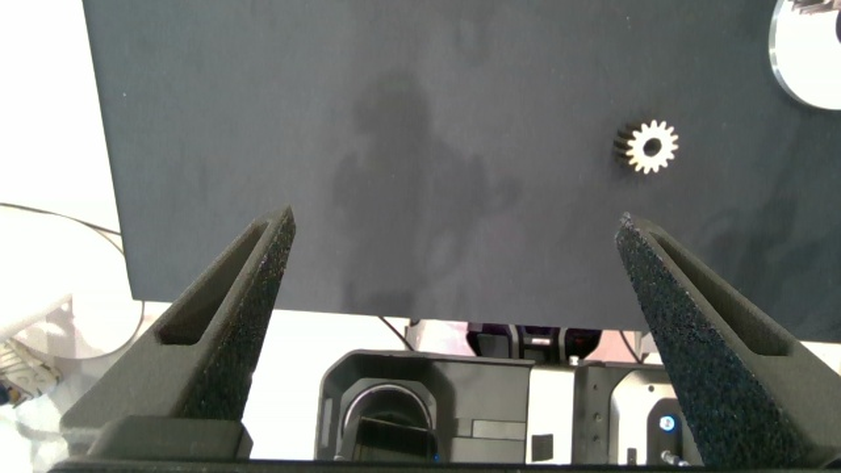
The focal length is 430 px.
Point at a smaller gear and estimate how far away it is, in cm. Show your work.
Pixel: (647, 143)
Opposite edges: (642, 124), (653, 171)
Size in pixels = sqrt((653 - 642)^2 + (171 - 124)^2) = 48 px
Real size ≈ 4.0 cm
Distance from the camera = focal length * real size / size in pixels = 430 * 4.0 / 48 = 35.8 cm
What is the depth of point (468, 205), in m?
0.377
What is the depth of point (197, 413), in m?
0.070
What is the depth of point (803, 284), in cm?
40.9
